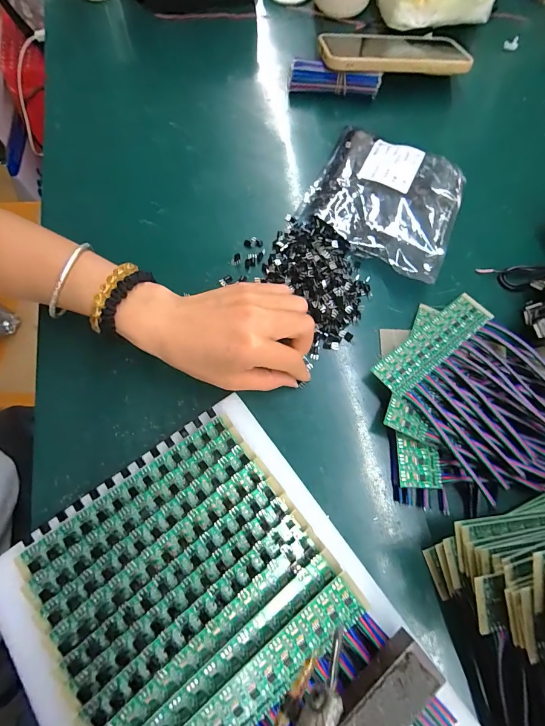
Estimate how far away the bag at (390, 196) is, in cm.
33.9
